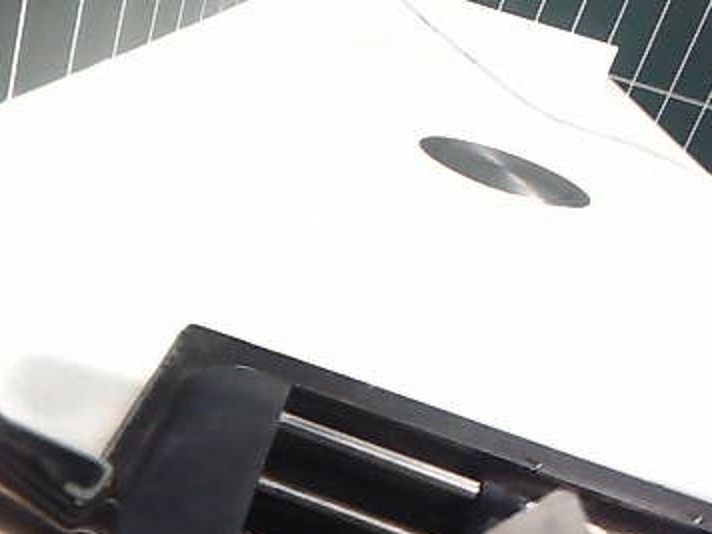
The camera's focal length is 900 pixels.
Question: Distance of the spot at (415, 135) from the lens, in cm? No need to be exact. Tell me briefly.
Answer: The spot at (415, 135) lies at roughly 90 cm from the camera.

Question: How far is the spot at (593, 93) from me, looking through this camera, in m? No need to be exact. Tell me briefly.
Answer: The spot at (593, 93) lies at roughly 1.54 m from the camera.

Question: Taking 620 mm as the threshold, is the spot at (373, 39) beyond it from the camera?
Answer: yes

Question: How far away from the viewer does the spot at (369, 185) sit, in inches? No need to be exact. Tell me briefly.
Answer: The z-distance from the camera to the spot at (369, 185) is 28 in.

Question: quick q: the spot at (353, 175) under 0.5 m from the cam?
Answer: no

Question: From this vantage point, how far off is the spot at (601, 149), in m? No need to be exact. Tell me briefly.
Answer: The distance from the camera to the spot at (601, 149) is 1.12 m.

